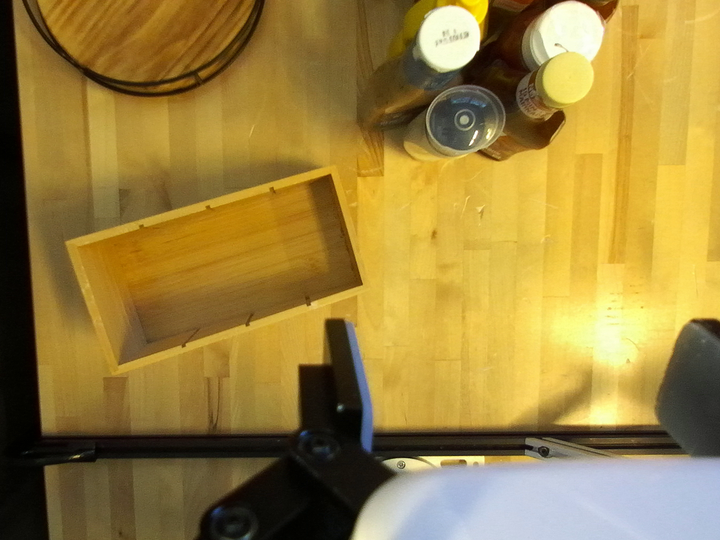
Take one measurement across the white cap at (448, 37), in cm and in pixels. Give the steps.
True size ≈ 4.1 cm
Edge pixels: (417, 46), (479, 30)
Size in the image = √((479 − 417)² + (46 − 30)²) = 64 px
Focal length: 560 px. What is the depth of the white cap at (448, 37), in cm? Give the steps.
Distance = focal length × true size ÷ size in the image = 560 × 4.1 ÷ 64 = 35.9 cm
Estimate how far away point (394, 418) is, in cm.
62.5
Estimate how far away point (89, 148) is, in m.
0.599
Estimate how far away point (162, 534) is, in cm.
65.2
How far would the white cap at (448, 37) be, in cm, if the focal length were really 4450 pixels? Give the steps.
Distance = focal length × true size ÷ size in the image = 4450 × 4.1 ÷ 64 = 285.1 cm
